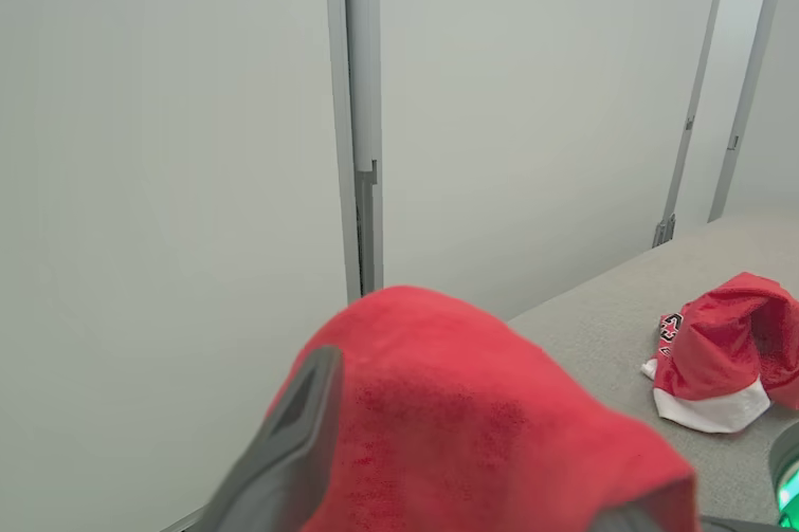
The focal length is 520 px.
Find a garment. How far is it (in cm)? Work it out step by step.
Location: (743, 358)
Endpoints: (716, 288), (763, 412)
Apparent size = √((763 - 716)² + (412 - 288)²) = 133 px
True size ≈ 10.7 cm
Distance = focal length × true size / apparent size = 520 × 10.7 / 133 = 41.8 cm
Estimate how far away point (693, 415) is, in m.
0.444
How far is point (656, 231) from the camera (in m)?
1.571
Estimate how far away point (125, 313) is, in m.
0.559
